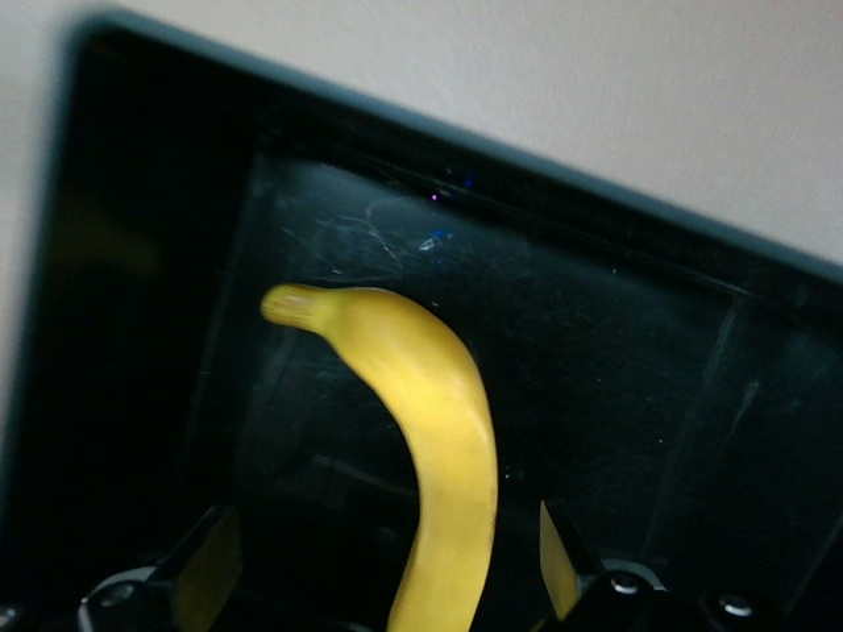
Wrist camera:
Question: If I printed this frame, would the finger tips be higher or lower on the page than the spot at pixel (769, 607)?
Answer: Higher.

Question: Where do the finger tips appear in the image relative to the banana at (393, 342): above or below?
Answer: Below.

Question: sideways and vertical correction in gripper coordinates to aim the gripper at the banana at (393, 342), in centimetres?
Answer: Left: 0.2 cm, up: 5.2 cm.

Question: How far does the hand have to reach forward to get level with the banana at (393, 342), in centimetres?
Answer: 2.7 cm.

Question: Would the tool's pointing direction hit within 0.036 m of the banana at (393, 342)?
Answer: No.

